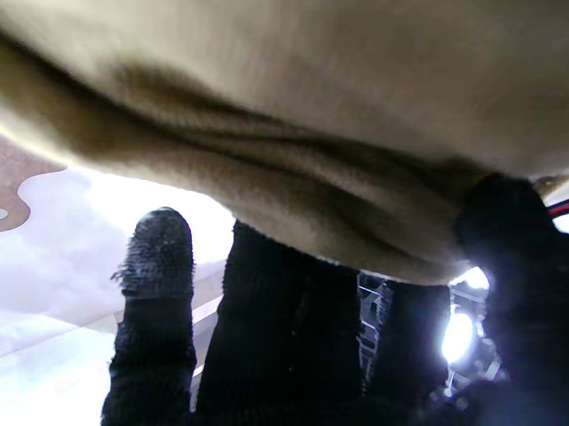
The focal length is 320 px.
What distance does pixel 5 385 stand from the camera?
43.4 centimetres

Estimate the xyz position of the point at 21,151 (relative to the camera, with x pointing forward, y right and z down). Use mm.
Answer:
(400, -306, -72)

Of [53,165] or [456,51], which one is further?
[53,165]

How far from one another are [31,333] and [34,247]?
120 millimetres

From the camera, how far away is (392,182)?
0.073 m

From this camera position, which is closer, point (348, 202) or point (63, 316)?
point (348, 202)

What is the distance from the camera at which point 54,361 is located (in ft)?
1.582

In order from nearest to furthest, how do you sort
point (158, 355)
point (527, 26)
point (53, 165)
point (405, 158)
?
point (527, 26)
point (405, 158)
point (158, 355)
point (53, 165)

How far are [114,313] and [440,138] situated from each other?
0.598 meters

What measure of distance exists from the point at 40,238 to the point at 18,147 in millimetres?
116

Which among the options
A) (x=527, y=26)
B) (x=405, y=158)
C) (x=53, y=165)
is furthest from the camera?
(x=53, y=165)

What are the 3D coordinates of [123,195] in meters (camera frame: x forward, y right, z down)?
(0.522, -0.247, -0.027)

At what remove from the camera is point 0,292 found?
0.411 metres

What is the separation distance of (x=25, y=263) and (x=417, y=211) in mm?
504

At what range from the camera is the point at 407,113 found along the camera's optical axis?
6.4 centimetres

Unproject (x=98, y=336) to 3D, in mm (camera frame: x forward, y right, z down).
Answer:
(531, -293, 197)

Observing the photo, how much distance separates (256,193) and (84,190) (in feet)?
1.568

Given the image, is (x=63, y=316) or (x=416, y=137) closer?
(x=416, y=137)

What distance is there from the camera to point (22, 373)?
17.67 inches

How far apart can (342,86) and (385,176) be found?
23 millimetres

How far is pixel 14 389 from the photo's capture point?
44.5 centimetres

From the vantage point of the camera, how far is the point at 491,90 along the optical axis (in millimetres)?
59

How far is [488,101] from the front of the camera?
0.061 metres
